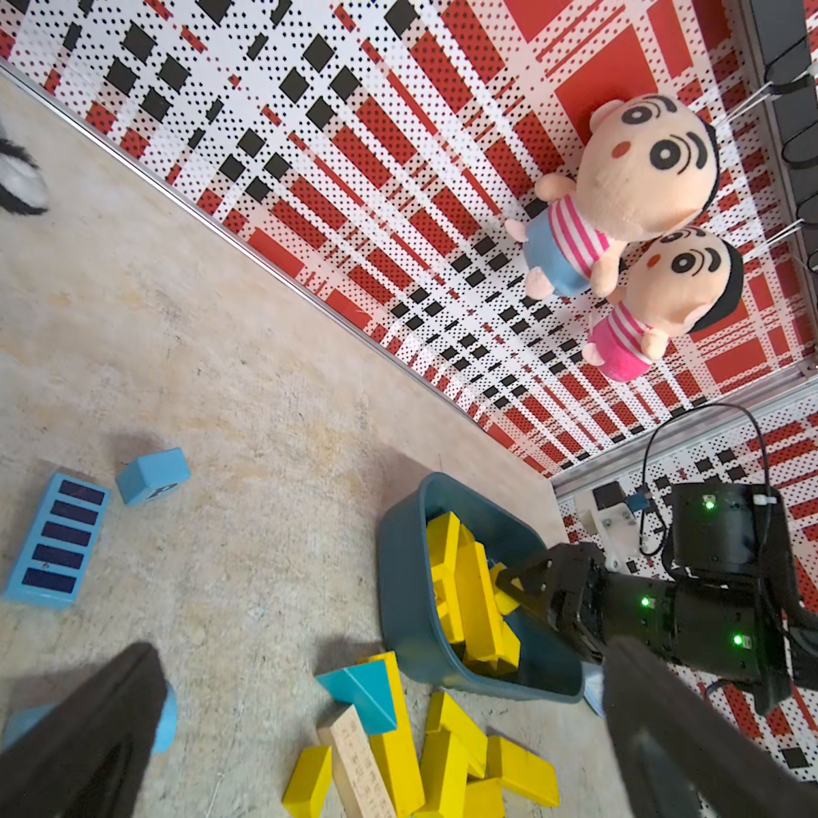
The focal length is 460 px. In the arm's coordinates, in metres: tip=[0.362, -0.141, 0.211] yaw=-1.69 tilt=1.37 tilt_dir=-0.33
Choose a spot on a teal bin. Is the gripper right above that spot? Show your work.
Teal bin: pixel (416, 634)
Spot straight below the gripper: (33, 790)
Error right in the image ≈ 0.198 m
Error up in the image ≈ 0.101 m
Image right, in the arm's axes = (cos(yaw), sin(yaw)) = (cos(-1.69), sin(-1.69)) = (-0.119, -0.993)
Image up, in the arm's axes = (-sin(yaw), cos(yaw)) = (0.993, -0.119)
Move = error right × image right + error up × image up = 0.198 × (-0.119, -0.993) + 0.101 × (0.993, -0.119) = (0.077, -0.209) m
New position = tip + move = (0.362, -0.141) + (0.077, -0.209) = (0.439, -0.350) m
Distance to move = √(0.077² + (-0.209)²) = 0.223 m
Lined up (within 0.02 m)? 0.223 ≥ 0.02, so no
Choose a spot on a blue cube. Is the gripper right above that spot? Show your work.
Blue cube: pixel (157, 472)
Spot straight below the gripper: (33, 790)
Error right in the image ≈ -0.012 m (as if seen from straight overhead; perspective puts the point's pixel right of the landing spot)
Error up in the image ≈ 0.131 m
Image right, in the arm's axes = (cos(yaw), sin(yaw)) = (cos(-1.69), sin(-1.69)) = (-0.119, -0.993)
Image up, in the arm's axes = (-sin(yaw), cos(yaw)) = (0.993, -0.119)
Move = error right × image right + error up × image up = -0.012 × (-0.119, -0.993) + 0.131 × (0.993, -0.119) = (0.132, -0.004) m
New position = tip + move = (0.362, -0.141) + (0.132, -0.004) = (0.494, -0.145) m
Distance to move = √(0.132² + (-0.004)²) = 0.132 m
Lined up (within 0.02 m)? 0.132 ≥ 0.02, so no
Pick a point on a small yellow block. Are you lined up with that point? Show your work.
Small yellow block: pixel (311, 779)
Spot straight below the gripper: (33, 790)
Error right in the image ≈ 0.131 m
Error up in the image ≈ 0.016 m
Image right, in the arm's axes = (cos(yaw), sin(yaw)) = (cos(-1.69), sin(-1.69)) = (-0.119, -0.993)
Image up, in the arm's axes = (-sin(yaw), cos(yaw)) = (0.993, -0.119)
Move = error right × image right + error up × image up = 0.131 × (-0.119, -0.993) + 0.016 × (0.993, -0.119) = (0.000, -0.132) m
New position = tip + move = (0.362, -0.141) + (0.000, -0.132) = (0.362, -0.273) m
Distance to move = √(0.000² + (-0.132)²) = 0.132 m
Lined up (within 0.02 m)? 0.132 ≥ 0.02, so no
